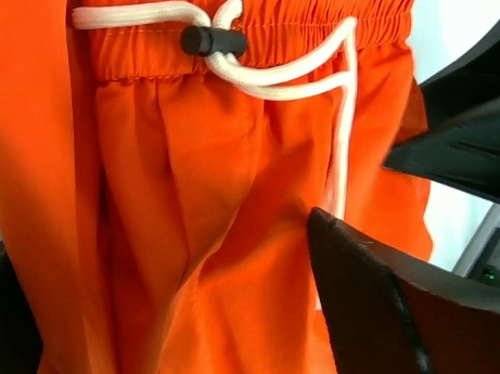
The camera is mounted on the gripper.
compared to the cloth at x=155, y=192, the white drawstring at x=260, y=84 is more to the right in this shot.
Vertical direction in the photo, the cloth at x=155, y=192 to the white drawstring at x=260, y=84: up.
